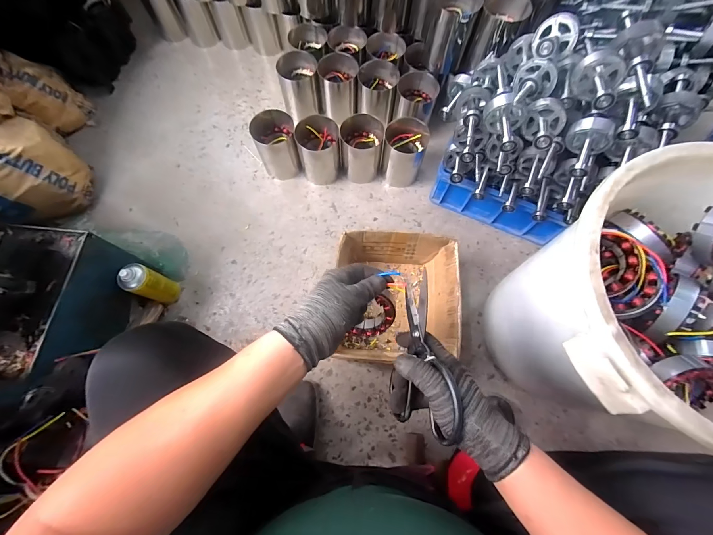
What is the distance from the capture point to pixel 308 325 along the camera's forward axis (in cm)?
33.9

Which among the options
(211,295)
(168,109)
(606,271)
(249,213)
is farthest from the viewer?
(168,109)

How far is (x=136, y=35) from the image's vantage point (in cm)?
110.8

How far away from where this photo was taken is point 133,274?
678 mm

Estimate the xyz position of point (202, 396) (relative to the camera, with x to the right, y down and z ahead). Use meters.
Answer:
(-0.149, 0.125, 0.301)

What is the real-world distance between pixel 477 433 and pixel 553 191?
677 millimetres

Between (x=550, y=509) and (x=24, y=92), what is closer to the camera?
(x=550, y=509)

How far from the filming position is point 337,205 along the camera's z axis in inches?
36.92

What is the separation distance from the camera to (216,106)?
104.2cm

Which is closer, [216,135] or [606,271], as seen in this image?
[606,271]

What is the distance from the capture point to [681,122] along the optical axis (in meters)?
0.59

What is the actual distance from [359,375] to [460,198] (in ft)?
1.81

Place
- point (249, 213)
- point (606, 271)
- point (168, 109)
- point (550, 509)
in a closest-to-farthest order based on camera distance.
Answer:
point (550, 509), point (606, 271), point (249, 213), point (168, 109)

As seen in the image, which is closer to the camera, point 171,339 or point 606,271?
point 171,339

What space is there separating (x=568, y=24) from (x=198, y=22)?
1.14m

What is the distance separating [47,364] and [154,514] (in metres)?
0.49

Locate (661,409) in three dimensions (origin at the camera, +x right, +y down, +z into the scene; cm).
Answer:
(33.2, 15.5, 33.9)

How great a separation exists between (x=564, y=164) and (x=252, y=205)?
803 mm

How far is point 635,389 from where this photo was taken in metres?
0.35

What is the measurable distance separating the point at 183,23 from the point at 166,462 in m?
1.40

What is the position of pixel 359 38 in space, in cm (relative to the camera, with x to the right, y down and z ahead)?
(0.9, -72.0, 97.8)

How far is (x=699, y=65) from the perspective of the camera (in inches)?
28.72

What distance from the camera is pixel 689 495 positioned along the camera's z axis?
35.1 cm
